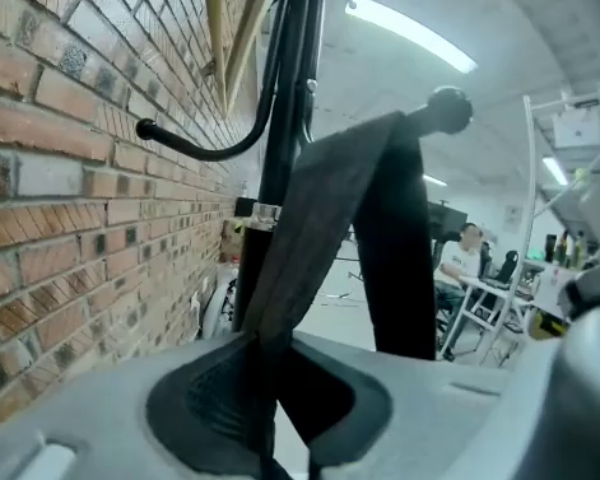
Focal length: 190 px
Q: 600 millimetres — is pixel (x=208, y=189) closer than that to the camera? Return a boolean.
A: false
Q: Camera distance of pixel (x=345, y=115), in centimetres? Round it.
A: 325 centimetres
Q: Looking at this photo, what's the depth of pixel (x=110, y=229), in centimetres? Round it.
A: 27 centimetres
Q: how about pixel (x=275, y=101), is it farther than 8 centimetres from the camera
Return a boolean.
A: true
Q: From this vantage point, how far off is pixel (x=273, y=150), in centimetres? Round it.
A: 16 centimetres
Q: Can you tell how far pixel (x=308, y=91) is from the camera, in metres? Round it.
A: 0.14 metres
